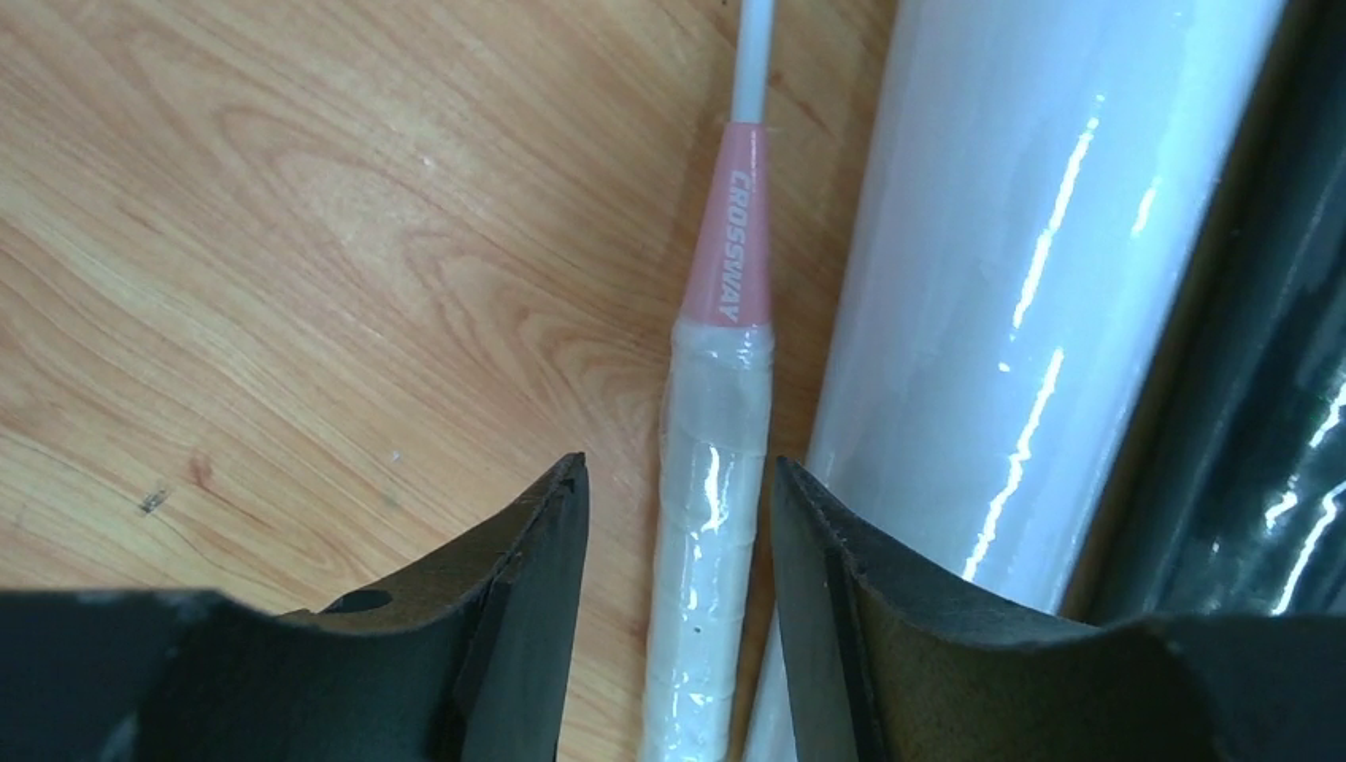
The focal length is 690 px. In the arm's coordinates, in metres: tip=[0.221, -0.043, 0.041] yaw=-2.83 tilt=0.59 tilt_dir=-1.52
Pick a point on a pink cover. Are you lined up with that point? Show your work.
Pink cover: pixel (726, 300)
Going straight down, the gripper lands at: (667, 439)
Error right in the picture ≈ 0.011 m
Error up in the picture ≈ 0.034 m
Picture right, in the arm's axes = (cos(yaw), sin(yaw)) = (cos(-2.83), sin(-2.83)) = (-0.952, -0.307)
Picture up, in the arm's axes = (-sin(yaw), cos(yaw)) = (0.307, -0.952)
Move = error right * picture right + error up * picture up = 0.011 * (-0.952, -0.307) + 0.034 * (0.307, -0.952) = (0.000, -0.036) m
New position = tip + move = (0.221, -0.043) + (0.000, -0.036) = (0.221, -0.079) m
Length of the move = sqrt(0.000^2 + (-0.036)^2) = 0.036 m
Lined up (within 0.02 m)? 0.036 >= 0.02, so no
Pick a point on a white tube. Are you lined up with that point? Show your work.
White tube: pixel (1062, 103)
Going straight down, the gripper lands at: (667, 439)
Error right in the picture ≈ 0.057 m
Error up in the picture ≈ 0.073 m
Picture right, in the arm's axes = (cos(yaw), sin(yaw)) = (cos(-2.83), sin(-2.83)) = (-0.952, -0.307)
Picture up, in the arm's axes = (-sin(yaw), cos(yaw)) = (0.307, -0.952)
Move = error right * picture right + error up * picture up = 0.057 * (-0.952, -0.307) + 0.073 * (0.307, -0.952) = (-0.032, -0.087) m
New position = tip + move = (0.221, -0.043) + (-0.032, -0.087) = (0.189, -0.130) m
Length of the move = sqrt((-0.032)^2 + (-0.087)^2) = 0.093 m
Lined up (within 0.02 m)? 0.093 >= 0.02, so no
